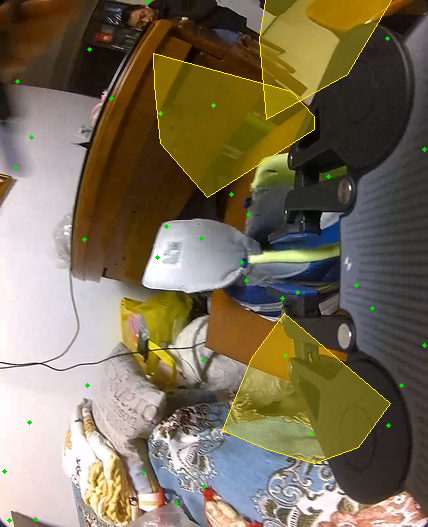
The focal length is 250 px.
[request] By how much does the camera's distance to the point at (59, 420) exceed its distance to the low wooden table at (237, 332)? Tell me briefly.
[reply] 24.8 cm behind.
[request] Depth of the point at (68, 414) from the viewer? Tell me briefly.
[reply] I'd estimate 64.1 cm.
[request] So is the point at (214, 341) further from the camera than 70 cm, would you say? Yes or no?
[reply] No.
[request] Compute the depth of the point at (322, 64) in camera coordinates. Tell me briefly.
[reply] The camera is 97.7 cm from the point at (322, 64).
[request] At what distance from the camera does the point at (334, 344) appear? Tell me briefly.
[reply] Around 6.5 cm.
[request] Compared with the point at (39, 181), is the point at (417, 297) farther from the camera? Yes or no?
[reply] No.
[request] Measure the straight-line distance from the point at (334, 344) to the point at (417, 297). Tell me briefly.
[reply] Straight line: 3.4 cm.
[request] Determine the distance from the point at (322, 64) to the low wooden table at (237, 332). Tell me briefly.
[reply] The distance is about 152.3 cm.
